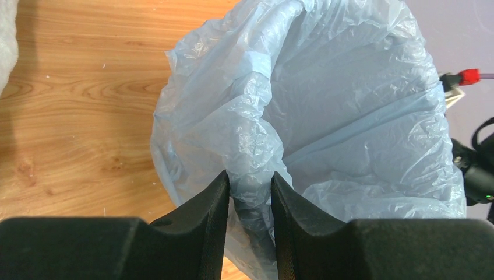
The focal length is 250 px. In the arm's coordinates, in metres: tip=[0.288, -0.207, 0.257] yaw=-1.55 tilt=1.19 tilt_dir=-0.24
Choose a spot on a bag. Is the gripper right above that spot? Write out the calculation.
Bag: pixel (251, 175)
Going straight down, the gripper lands at: (156, 190)
Offset right in the image ≈ -0.013 m, ignoring height (the point only appears right of the landing spot because of the viewpoint)
Offset up in the image ≈ -0.004 m
Image right, in the arm's axes = (cos(yaw), sin(yaw)) = (cos(-1.55), sin(-1.55)) = (0.021, -1.000)
Image up, in the arm's axes = (-sin(yaw), cos(yaw)) = (1.000, 0.021)
Move = offset right × image right + offset up × image up = -0.013 × (0.021, -1.000) + (-0.004) × (1.000, 0.021) = (-0.004, 0.013) m
New position = tip + move = (0.288, -0.207) + (-0.004, 0.013) = (0.284, -0.194) m
Distance to move = √((-0.004)² + 0.013²) = 0.014 m
Lined up (within 0.02 m)? 0.014 < 0.02, so yes
